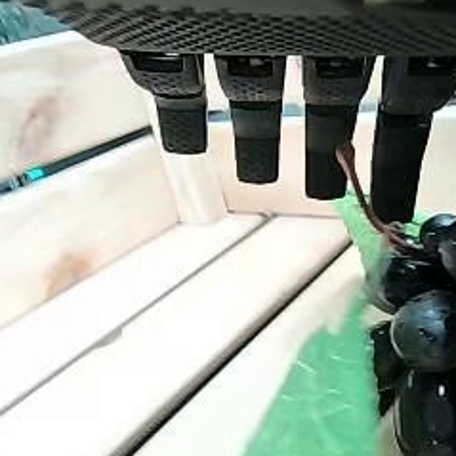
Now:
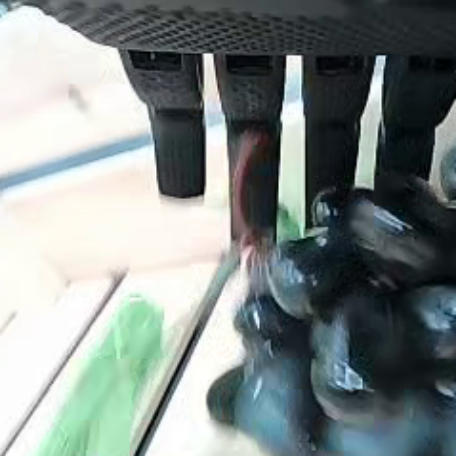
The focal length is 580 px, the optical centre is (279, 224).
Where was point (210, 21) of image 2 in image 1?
on the gripper
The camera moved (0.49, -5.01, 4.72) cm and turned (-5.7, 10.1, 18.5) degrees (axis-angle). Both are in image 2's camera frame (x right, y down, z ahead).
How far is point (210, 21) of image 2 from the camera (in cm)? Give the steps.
Same point in image 1: it moves with the camera, so can't triangulate
Depth by eye ≈ 7.2 cm
